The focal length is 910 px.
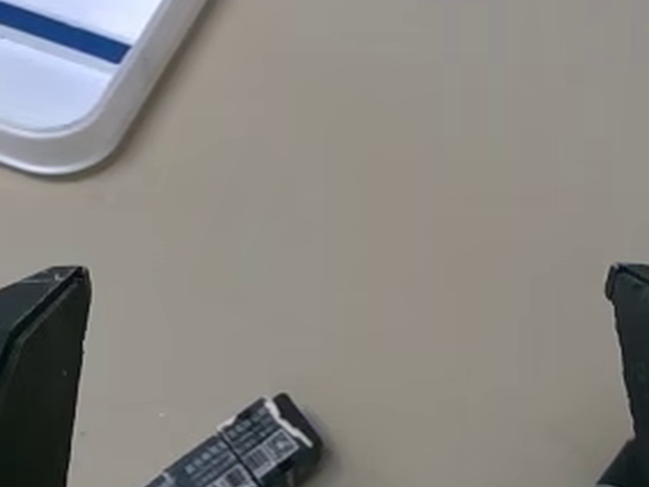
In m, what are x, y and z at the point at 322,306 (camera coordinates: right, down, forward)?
(-0.001, 0.014, 0.203)

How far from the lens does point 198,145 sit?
8.88 inches

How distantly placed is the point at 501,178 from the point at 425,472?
7.6 centimetres

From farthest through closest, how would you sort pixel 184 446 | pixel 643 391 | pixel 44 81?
1. pixel 44 81
2. pixel 184 446
3. pixel 643 391

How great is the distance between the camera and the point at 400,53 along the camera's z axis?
24.1 cm

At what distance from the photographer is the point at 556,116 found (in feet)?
0.758

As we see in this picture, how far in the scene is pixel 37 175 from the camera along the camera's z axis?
0.722 ft

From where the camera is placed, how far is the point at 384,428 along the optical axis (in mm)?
189

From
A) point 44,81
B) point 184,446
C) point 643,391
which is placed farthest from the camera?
point 44,81

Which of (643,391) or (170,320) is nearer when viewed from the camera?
(643,391)

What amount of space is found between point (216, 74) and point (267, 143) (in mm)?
27

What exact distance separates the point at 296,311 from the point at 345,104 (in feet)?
0.197

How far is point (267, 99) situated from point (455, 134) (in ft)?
0.160

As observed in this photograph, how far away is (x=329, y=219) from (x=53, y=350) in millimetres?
119

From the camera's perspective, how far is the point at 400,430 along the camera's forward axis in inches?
7.44

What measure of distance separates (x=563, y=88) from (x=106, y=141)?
0.117 meters

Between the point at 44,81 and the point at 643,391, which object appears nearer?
the point at 643,391

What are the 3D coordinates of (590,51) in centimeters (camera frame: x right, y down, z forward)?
(7.0, -5.1, 24.2)

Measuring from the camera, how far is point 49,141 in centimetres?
21.3

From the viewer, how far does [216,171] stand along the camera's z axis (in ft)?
0.728

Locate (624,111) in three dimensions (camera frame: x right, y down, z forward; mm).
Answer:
(76, -33, 232)

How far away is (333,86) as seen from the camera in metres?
0.235

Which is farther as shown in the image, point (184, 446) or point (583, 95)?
point (583, 95)
